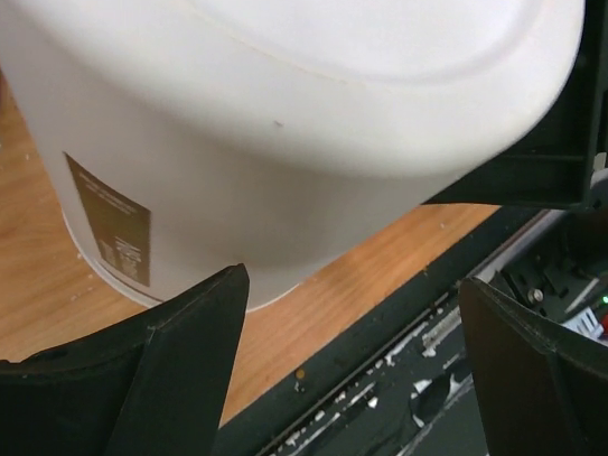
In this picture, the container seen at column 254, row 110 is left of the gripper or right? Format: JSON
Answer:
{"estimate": "left"}
